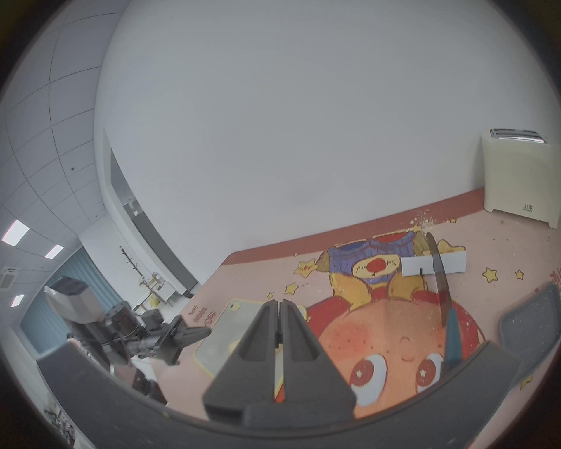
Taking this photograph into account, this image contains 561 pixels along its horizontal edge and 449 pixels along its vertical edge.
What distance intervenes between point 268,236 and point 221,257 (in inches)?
16.95

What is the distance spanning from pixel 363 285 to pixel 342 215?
23.4 centimetres

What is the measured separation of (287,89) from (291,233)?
0.45 m

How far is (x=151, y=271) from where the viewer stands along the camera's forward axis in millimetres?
2743

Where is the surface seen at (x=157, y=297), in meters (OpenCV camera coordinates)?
(-2.946, 1.752, 2.783)

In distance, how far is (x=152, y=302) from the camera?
273.6 cm

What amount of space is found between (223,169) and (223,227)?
0.944 feet

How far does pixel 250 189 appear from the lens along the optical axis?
0.52 meters

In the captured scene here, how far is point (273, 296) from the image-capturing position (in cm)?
35.6

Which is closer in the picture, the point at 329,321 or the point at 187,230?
the point at 329,321

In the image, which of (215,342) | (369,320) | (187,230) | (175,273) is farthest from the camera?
(175,273)

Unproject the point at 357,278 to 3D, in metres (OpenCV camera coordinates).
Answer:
(0.154, 0.109, 0.275)

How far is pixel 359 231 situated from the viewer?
0.40 metres

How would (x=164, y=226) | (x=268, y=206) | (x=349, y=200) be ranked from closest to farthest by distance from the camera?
(x=349, y=200) < (x=268, y=206) < (x=164, y=226)

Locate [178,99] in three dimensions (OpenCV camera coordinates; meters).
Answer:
(-0.409, -0.502, 0.428)

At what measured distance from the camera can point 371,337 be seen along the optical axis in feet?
0.55

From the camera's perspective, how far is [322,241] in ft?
1.48

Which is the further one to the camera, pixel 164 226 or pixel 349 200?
pixel 164 226

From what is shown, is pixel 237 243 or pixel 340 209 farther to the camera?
pixel 237 243

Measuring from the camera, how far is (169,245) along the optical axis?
4.072 ft

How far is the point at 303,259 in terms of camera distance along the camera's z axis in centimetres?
42.7

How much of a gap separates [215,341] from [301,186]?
48.0 centimetres

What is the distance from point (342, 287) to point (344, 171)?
28.3cm
